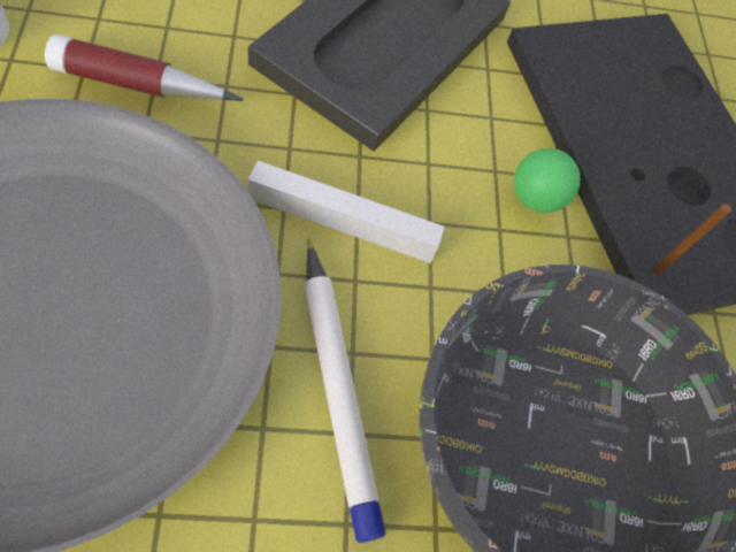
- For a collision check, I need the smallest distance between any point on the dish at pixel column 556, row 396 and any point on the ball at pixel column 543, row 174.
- 54 millimeters
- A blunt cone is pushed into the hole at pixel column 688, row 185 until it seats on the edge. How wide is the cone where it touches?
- 27 millimeters
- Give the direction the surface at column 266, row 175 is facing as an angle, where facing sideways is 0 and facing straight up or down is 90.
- 90 deg
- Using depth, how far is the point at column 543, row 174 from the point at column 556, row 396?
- 112 millimeters
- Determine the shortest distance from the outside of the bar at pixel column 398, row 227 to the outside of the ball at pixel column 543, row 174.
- 50 millimeters
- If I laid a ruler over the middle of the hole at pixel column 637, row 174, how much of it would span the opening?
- 9 millimeters
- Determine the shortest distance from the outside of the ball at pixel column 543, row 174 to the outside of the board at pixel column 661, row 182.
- 10 millimeters
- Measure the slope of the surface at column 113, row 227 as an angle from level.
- 0 deg
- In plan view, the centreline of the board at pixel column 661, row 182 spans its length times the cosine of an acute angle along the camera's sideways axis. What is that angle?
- 74 deg
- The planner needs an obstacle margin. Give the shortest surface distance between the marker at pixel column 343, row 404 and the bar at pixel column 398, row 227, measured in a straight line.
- 14 millimeters
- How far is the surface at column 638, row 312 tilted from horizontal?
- 81 deg
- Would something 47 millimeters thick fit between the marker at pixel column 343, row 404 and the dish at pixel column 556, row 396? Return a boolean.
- false
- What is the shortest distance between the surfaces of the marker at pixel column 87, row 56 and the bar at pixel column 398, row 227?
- 46 millimeters
